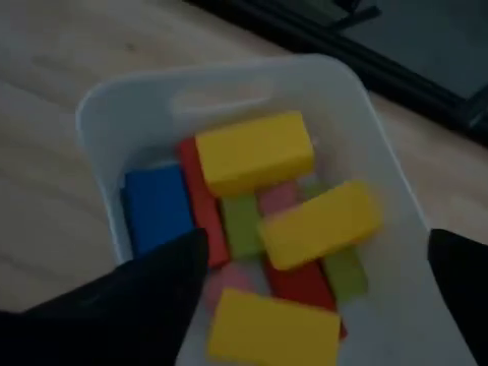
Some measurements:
From the camera's perspective, if the gripper moves sideways to knock the red bar located at (x=201, y=209) aside, is the gripper side closest to the red bar located at (x=201, y=209) its left or right? Return JSON. Answer: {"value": "left"}
Which way should the camera turn, left or right, for the blue block located at (x=154, y=209) to leave the frame before whatever is at the centre of the current view does? Return JSON. Answer: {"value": "right"}
